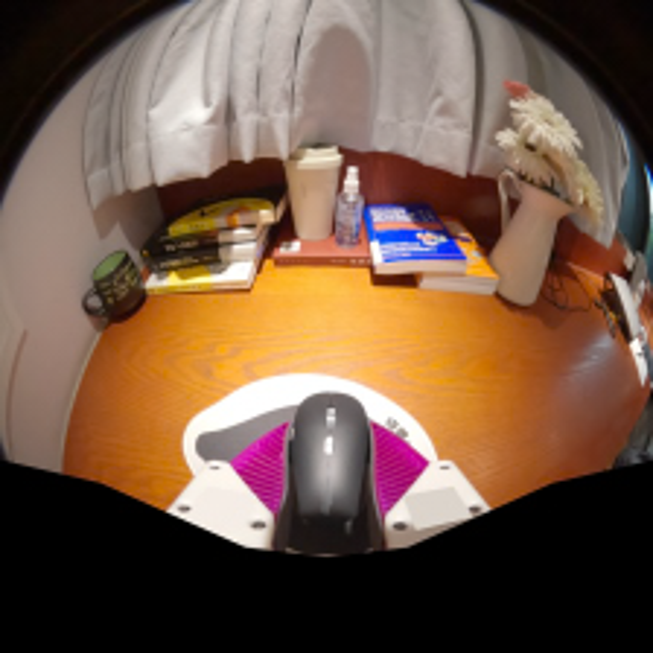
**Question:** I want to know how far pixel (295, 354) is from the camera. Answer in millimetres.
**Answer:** 306mm

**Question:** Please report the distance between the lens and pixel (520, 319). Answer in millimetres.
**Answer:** 344mm

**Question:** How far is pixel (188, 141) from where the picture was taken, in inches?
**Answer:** 7.8in

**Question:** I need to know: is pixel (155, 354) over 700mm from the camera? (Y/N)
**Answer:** N

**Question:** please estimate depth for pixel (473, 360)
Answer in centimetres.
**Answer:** 29.6cm

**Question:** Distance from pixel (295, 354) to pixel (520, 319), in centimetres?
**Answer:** 37.5cm

